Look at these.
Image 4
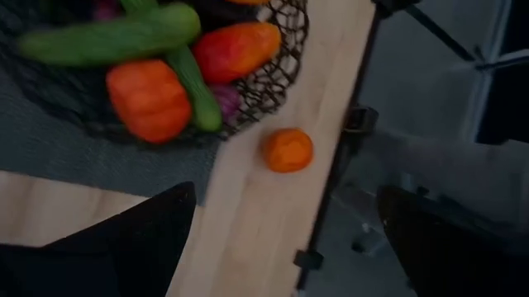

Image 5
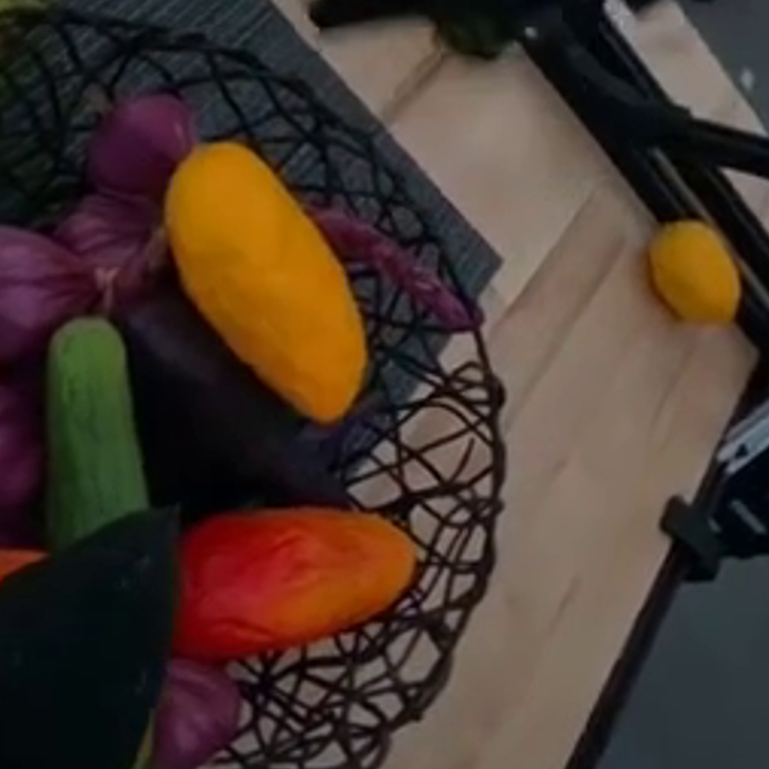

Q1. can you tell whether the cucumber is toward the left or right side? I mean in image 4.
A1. left

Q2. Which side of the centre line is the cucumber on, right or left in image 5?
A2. left

